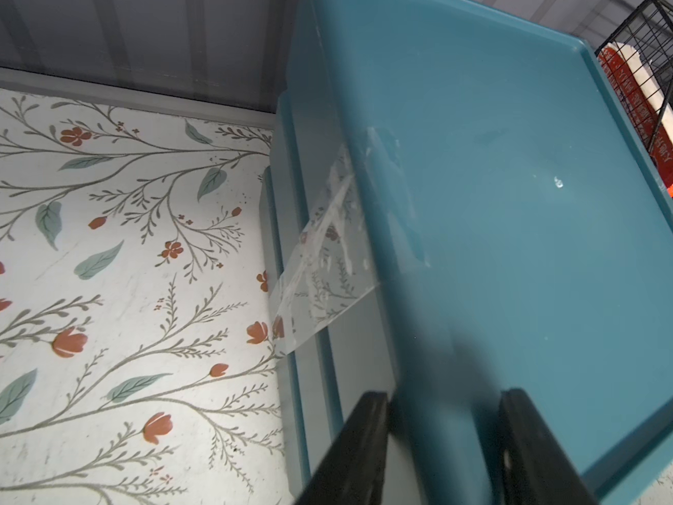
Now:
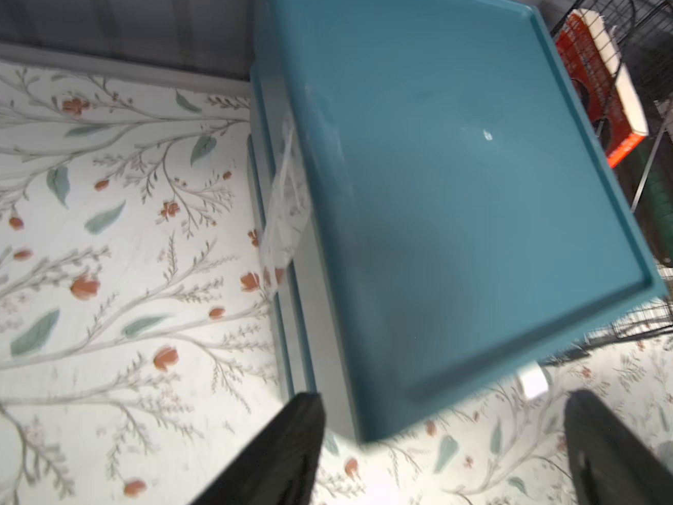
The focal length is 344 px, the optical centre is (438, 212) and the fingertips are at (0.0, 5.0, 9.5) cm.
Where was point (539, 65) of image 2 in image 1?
[596, 104]
